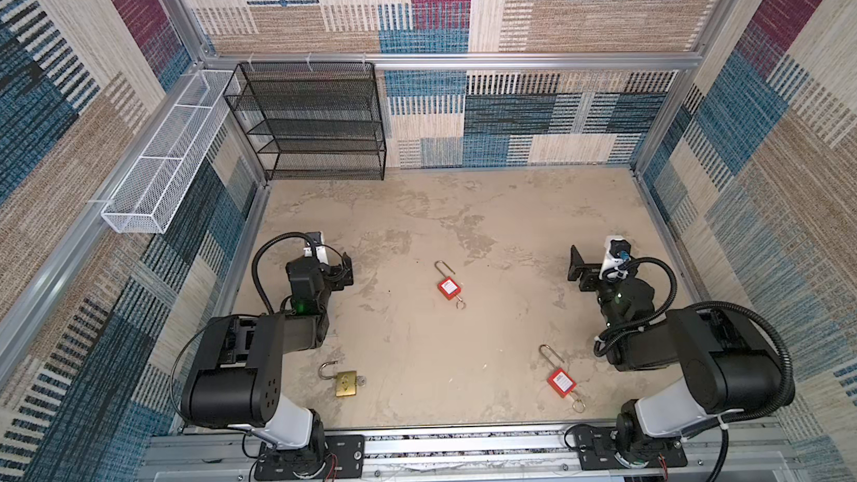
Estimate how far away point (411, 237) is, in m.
1.08
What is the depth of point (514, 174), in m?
1.24
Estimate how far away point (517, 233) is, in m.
1.08
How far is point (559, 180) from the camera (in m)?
1.22
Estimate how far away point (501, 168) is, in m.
1.29
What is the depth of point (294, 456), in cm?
67.9
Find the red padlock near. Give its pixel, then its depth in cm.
(560, 382), 81.5 cm
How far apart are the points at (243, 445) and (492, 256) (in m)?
0.67
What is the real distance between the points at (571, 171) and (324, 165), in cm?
78.2
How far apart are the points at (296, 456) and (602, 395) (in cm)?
60.2
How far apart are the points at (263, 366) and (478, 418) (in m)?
0.49
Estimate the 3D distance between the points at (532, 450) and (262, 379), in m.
0.56
